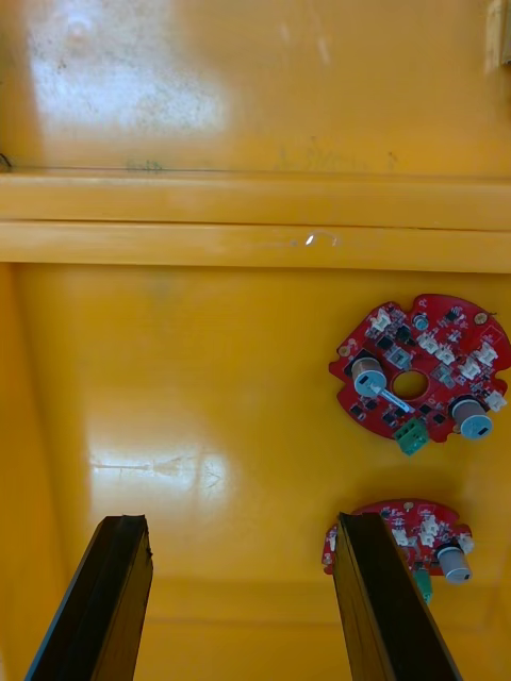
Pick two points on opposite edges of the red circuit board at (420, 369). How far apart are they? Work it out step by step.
Actual size ≈ 8.9 cm
Opposite edges: (363, 426), (481, 309)
Size in the image = √((481 − 363)² + (426 − 309)²) = 166 px
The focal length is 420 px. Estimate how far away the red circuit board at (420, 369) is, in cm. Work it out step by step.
Distance from the camera = focal length × actual size ÷ size in the image = 420 × 8.9 ÷ 166 = 22.5 cm
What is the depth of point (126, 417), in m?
0.247
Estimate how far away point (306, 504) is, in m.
0.265
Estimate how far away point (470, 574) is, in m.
0.250
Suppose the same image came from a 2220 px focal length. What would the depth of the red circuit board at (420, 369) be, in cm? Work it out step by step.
Distance from the camera = focal length × actual size ÷ size in the image = 2220 × 8.9 ÷ 166 = 119.0 cm
